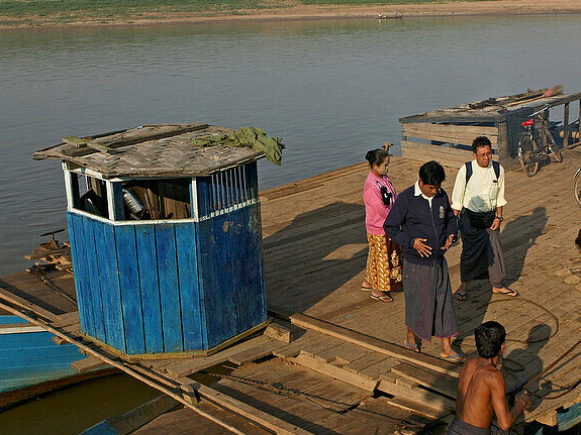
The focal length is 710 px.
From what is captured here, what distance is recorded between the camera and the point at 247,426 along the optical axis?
16.8 feet

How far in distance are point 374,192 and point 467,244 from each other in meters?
1.11

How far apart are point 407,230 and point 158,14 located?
211ft

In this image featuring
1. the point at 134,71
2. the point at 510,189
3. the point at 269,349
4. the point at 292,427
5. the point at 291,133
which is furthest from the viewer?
the point at 134,71

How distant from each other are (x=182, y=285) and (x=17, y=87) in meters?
26.6

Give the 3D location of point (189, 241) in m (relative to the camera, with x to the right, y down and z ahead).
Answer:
(-0.76, 0.18, 5.49)

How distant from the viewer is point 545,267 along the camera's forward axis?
25.1 ft

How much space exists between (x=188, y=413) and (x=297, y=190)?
6.29 m

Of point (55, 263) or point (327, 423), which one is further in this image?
point (55, 263)

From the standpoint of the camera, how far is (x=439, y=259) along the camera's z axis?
566 cm

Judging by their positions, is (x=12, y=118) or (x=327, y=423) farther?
(x=12, y=118)

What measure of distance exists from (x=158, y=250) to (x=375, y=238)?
2.34m

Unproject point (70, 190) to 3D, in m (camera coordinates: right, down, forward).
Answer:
(-1.73, -0.22, 5.83)

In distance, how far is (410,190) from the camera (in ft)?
19.2

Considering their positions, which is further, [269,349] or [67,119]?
[67,119]

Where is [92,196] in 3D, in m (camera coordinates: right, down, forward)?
(-1.65, -0.18, 6.15)

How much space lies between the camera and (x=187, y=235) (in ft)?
18.0

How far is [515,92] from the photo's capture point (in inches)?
993

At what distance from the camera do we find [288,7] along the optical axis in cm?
7377

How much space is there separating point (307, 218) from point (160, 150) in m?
4.39

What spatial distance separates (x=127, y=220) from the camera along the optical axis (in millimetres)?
5542

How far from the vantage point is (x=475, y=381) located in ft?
13.7

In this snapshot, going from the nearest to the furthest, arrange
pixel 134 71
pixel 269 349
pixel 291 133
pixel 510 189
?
pixel 269 349, pixel 510 189, pixel 291 133, pixel 134 71
